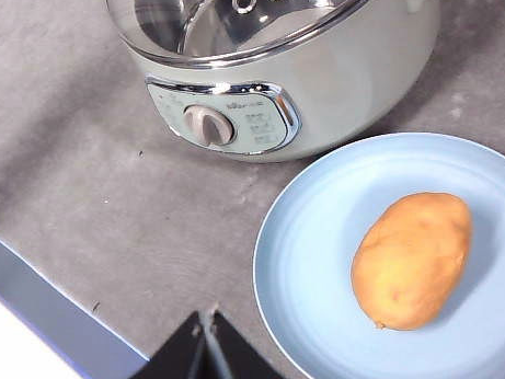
At its longest, the potato measures roughly 93 mm.
Measured point to point, the plate at (449, 366) and the potato at (410, 257) are 78 mm apart.
Comparing the plate with the lid, the nearer to the camera is the plate.
